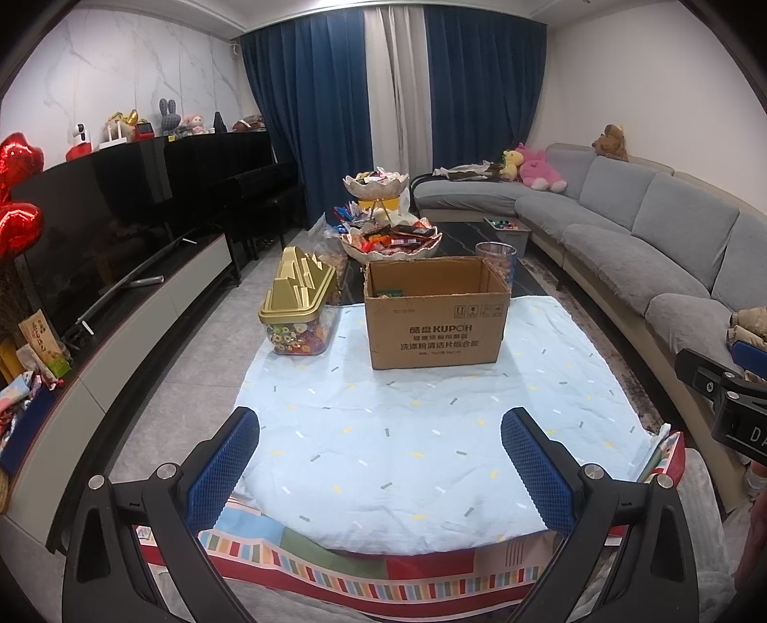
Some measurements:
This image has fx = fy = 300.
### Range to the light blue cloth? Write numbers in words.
three hundred eighty-five millimetres

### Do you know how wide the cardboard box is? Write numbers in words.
two hundred thirty millimetres

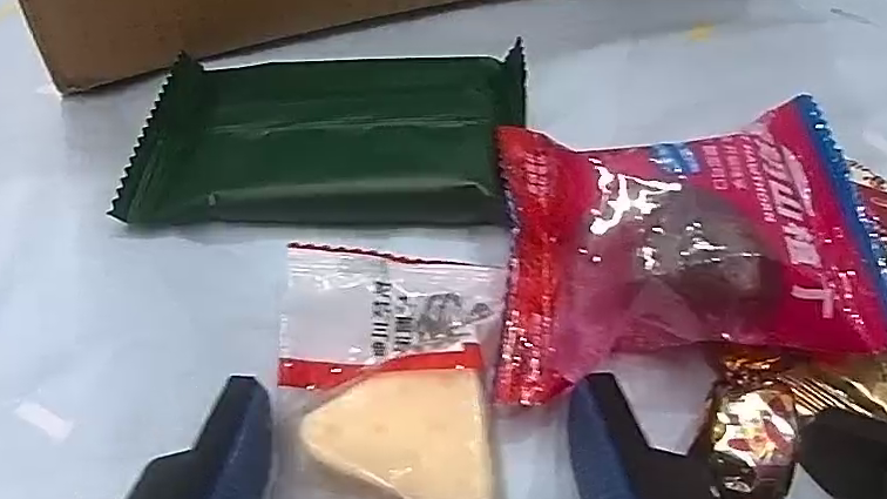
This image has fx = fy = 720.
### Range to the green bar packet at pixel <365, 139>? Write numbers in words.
one hundred fifty-seven millimetres

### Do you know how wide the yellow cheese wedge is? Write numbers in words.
twenty-nine millimetres

